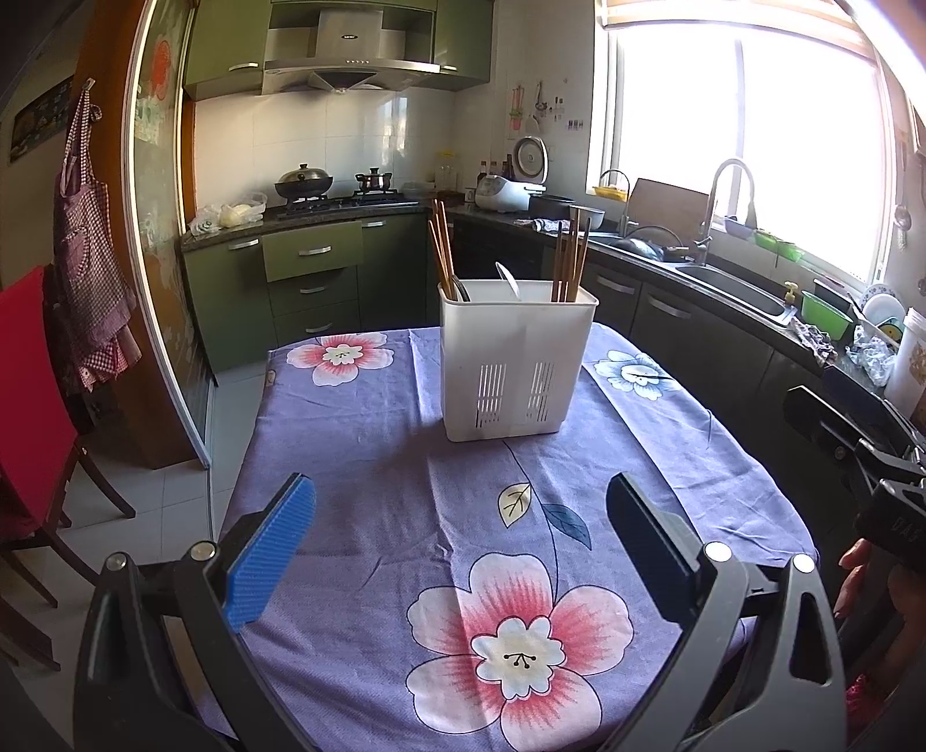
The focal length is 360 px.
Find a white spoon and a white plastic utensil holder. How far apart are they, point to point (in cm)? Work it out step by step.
White spoon: pixel (510, 281), depth ≈ 31.9 cm
White plastic utensil holder: pixel (515, 365), depth ≈ 32.7 cm
Offset across the image ≈ 7.8 cm
Depth offset = 32.7 - 31.9 = 0.8 cm
Straight-line distance = sqrt(offset across the image^2 + depth offset^2) = sqrt(7.8^2 + 0.8^2) = 7.8 cm
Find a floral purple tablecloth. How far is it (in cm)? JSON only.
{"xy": [405, 463], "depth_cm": 34.4}
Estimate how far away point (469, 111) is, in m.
1.890
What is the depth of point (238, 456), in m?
1.231
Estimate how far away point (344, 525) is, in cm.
27.7
